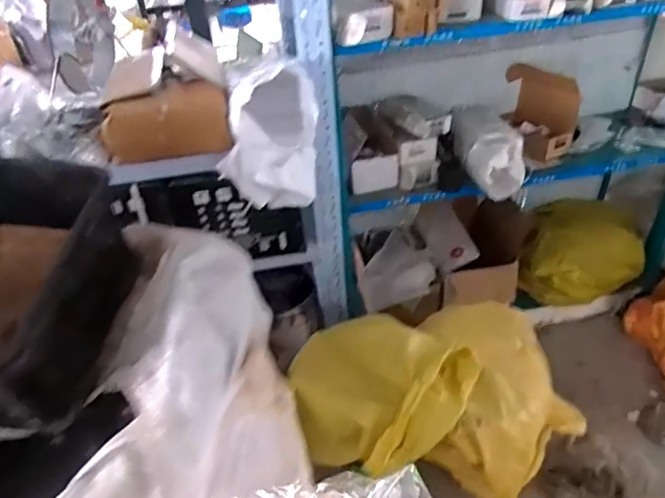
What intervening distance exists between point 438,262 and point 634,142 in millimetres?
751

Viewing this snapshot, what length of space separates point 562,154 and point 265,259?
3.377 feet

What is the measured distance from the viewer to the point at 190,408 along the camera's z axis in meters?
0.675

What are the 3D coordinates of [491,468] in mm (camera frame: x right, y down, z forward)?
(397, 552, 1281)

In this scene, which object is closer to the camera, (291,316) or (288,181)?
(288,181)

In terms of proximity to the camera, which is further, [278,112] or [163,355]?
[278,112]

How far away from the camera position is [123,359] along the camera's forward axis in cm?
92.8

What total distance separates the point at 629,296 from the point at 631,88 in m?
0.778

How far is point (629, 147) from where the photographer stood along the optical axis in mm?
1667

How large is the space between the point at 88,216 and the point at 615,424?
163.1 centimetres

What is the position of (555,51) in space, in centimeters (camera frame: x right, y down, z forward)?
(71.8, -63.8, 164.8)

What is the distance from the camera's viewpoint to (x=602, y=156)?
1.725 metres

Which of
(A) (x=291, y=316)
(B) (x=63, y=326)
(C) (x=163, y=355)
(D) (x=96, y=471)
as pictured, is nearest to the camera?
(D) (x=96, y=471)

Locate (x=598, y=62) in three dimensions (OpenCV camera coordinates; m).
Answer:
(0.943, -0.664, 1.814)

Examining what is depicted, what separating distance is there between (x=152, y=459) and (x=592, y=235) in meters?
1.823

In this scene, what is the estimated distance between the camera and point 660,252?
1.921 meters

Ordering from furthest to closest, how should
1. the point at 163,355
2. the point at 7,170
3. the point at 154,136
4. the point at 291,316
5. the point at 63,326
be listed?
the point at 291,316 > the point at 154,136 > the point at 7,170 > the point at 63,326 > the point at 163,355

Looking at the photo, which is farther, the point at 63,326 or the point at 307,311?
the point at 307,311

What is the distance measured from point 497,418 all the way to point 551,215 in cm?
121.6

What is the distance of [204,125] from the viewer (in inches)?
50.97

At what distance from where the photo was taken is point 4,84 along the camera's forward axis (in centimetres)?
122.9

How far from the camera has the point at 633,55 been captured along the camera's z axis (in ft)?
5.928

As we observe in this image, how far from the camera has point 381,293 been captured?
1.685 metres
